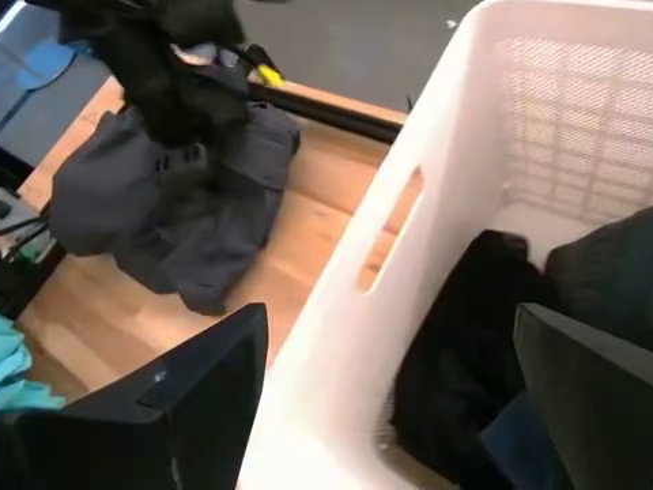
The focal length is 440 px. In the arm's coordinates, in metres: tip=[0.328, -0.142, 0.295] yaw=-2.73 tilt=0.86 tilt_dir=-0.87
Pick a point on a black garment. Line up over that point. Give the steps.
Black garment: pixel (457, 379)
Where the gripper would land: (474, 408)
Gap right in the image: about -0.010 m
Gap up in the image: about 0.021 m
Image right, in the arm's axes = (cos(yaw), sin(yaw)) = (cos(-2.73), sin(-2.73)) = (-0.916, -0.400)
Image up, in the arm's axes = (-sin(yaw), cos(yaw)) = (0.400, -0.916)
Move = gap right * image right + gap up * image up = -0.010 * (-0.916, -0.400) + 0.021 * (0.400, -0.916) = (0.018, -0.015) m
Goal = tip + move = (0.328, -0.142) + (0.018, -0.015) = (0.346, -0.157) m
Length of the move = sqrt(0.018^2 + (-0.015)^2) = 0.023 m
Lined up before the move (within 0.02 m)? 0.023 >= 0.02, so no
